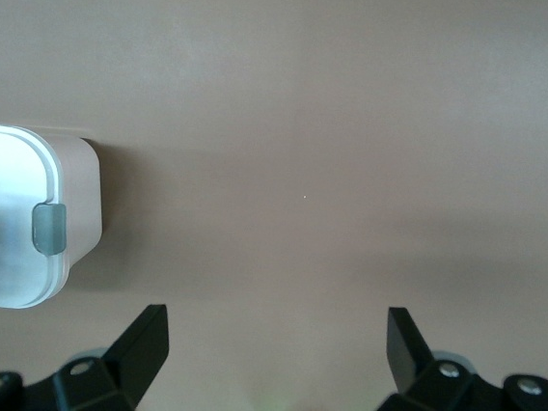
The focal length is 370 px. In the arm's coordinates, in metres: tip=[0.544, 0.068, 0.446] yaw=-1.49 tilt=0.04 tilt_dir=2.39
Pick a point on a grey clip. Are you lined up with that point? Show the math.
Grey clip: pixel (50, 228)
Spot straight below the gripper: (304, 178)
Offset right in the picture ≈ -0.314 m
Offset up in the picture ≈ -0.038 m
Picture right, in the arm's axes = (cos(yaw), sin(yaw)) = (cos(-1.49), sin(-1.49)) = (0.081, -0.997)
Picture up, in the arm's axes = (-sin(yaw), cos(yaw)) = (0.997, 0.081)
Move = offset right * picture right + offset up * picture up = -0.314 * (0.081, -0.997) + (-0.038) * (0.997, 0.081) = (-0.063, 0.310) m
Goal = tip + move = (0.544, 0.068) + (-0.063, 0.310) = (0.481, 0.378) m
Distance to move = sqrt((-0.063)^2 + 0.310^2) = 0.316 m
Lined up (within 0.02 m)? 0.316 >= 0.02, so no
